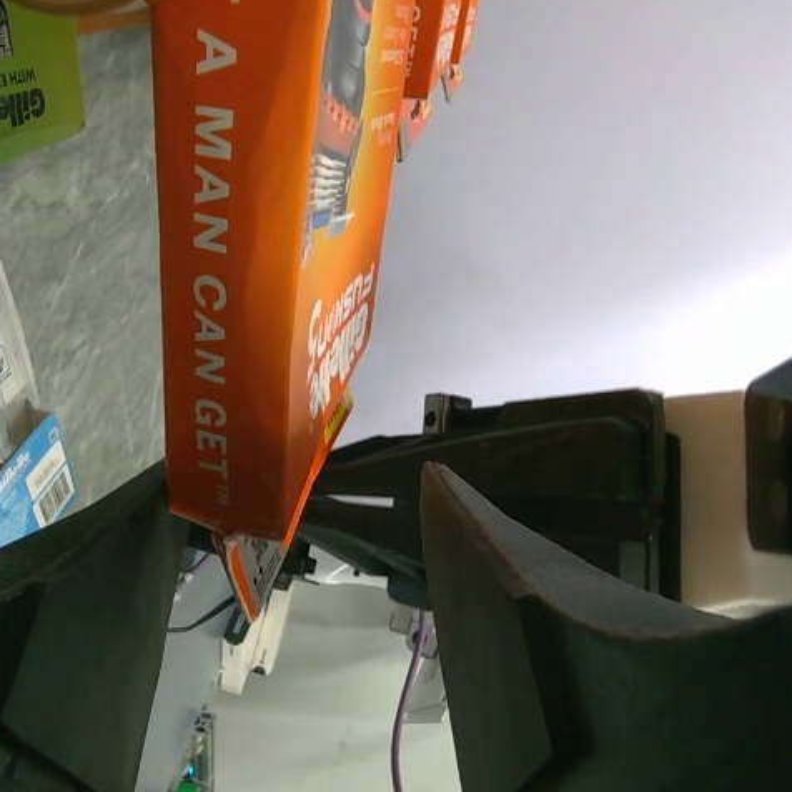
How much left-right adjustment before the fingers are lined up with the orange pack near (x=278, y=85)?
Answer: 0.1 cm left.
